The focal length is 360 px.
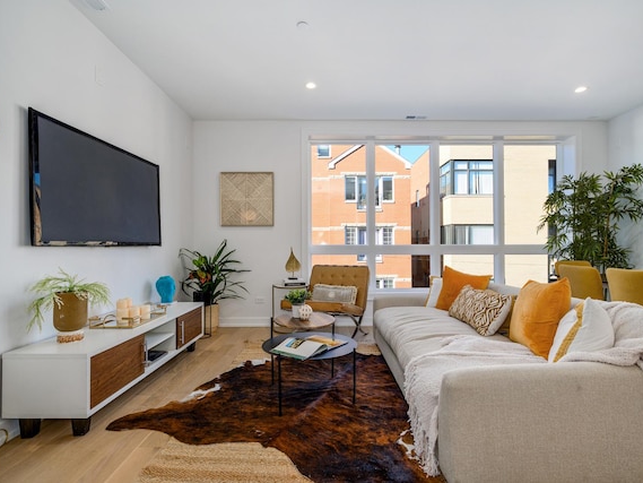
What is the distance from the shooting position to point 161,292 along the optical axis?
11.3 feet

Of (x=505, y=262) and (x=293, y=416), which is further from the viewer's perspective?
(x=505, y=262)

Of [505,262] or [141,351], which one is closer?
[141,351]

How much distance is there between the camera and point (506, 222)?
5.03m

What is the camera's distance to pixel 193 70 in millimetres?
3378

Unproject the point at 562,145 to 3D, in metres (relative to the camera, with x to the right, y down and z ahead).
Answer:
(3.37, -1.35, 5.10)

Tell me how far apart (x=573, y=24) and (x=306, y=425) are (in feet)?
11.1

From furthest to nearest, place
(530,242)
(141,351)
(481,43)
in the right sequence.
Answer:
(530,242) → (481,43) → (141,351)

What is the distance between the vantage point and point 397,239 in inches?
197

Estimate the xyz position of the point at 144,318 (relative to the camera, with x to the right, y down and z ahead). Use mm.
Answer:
(-1354, 586, 2690)

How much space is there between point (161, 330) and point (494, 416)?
8.36 feet

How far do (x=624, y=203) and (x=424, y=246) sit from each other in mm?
2472

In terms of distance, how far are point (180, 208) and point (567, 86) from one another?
14.7 ft

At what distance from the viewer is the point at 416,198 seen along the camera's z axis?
16.5 feet

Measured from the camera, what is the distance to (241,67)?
3.30 m

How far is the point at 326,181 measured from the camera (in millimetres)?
4952

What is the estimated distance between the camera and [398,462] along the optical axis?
1744 mm

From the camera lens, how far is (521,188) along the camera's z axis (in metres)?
5.06

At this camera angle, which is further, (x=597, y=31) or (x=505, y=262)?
(x=505, y=262)

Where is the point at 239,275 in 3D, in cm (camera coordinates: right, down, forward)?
(-110, 45, 472)

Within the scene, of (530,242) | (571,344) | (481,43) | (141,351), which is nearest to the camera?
(571,344)

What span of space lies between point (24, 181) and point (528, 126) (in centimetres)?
541

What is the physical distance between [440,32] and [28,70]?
2.80 metres
